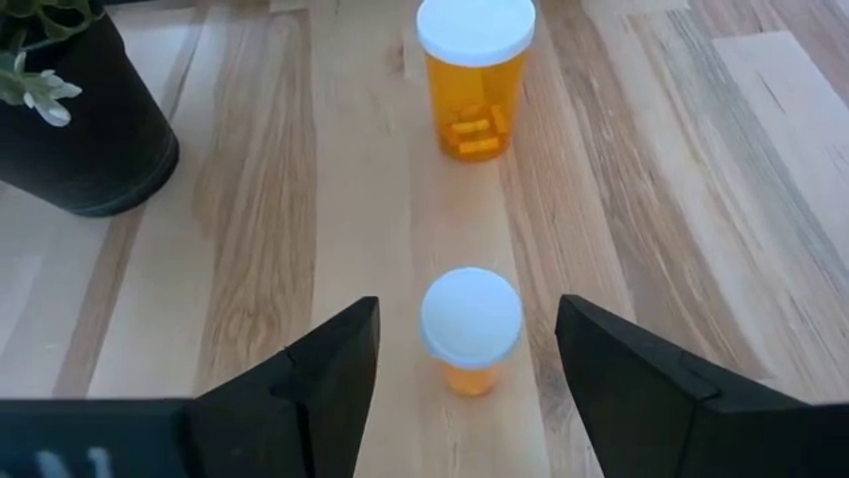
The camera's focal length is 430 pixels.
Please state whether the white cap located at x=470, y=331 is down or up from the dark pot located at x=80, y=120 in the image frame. down
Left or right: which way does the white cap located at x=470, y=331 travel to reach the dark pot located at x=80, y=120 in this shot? left
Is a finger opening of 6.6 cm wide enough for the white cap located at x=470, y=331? yes
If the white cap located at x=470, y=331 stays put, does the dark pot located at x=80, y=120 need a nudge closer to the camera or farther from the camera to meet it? closer
